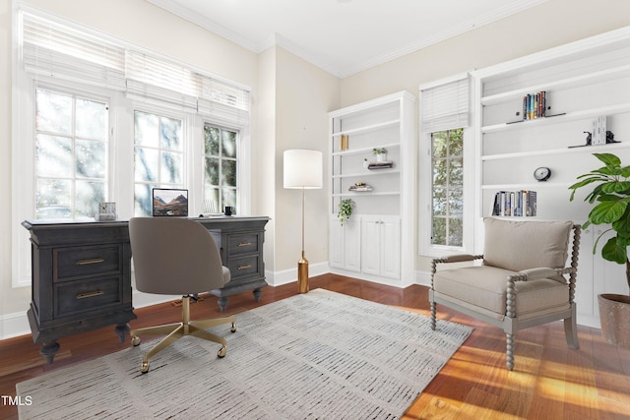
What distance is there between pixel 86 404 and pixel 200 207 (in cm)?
228

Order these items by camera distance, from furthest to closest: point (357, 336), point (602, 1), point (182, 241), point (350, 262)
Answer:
point (350, 262), point (602, 1), point (357, 336), point (182, 241)

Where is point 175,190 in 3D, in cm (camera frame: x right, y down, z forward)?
(-139, -20, 298)

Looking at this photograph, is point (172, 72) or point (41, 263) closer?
point (41, 263)

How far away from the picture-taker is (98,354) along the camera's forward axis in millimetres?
2037

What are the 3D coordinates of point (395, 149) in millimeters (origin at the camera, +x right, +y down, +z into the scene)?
(1105, -841, 4129)

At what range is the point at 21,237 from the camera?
239 centimetres

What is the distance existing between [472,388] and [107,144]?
352 centimetres

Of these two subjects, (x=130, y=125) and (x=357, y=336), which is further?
(x=130, y=125)

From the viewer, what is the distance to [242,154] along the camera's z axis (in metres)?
4.01

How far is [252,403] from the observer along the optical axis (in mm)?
1541

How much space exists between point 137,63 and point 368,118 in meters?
2.96

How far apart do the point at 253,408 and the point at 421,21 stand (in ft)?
13.5

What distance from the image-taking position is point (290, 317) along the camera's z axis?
274 centimetres

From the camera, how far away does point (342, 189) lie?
474 centimetres

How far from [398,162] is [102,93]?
3.41 meters

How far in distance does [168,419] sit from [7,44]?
297 centimetres

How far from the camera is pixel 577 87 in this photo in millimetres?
2836

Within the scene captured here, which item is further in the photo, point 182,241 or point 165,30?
point 165,30

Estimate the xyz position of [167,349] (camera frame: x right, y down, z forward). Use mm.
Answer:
(-1030, 978, 2098)

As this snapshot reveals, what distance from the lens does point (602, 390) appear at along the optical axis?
1.65 m

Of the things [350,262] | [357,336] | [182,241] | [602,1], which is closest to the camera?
[182,241]

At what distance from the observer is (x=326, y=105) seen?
15.3 ft
